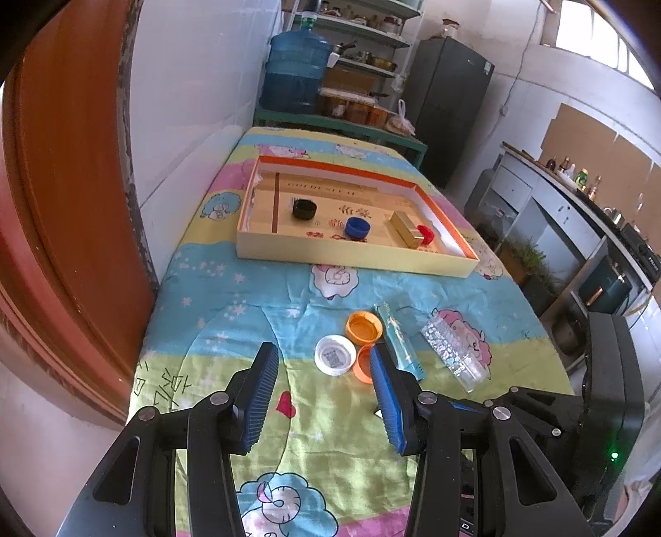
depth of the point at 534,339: 0.268 meters.
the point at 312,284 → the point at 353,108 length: 1.083 meters.
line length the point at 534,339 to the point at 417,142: 1.087 meters.
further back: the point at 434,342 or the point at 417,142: The point at 417,142.
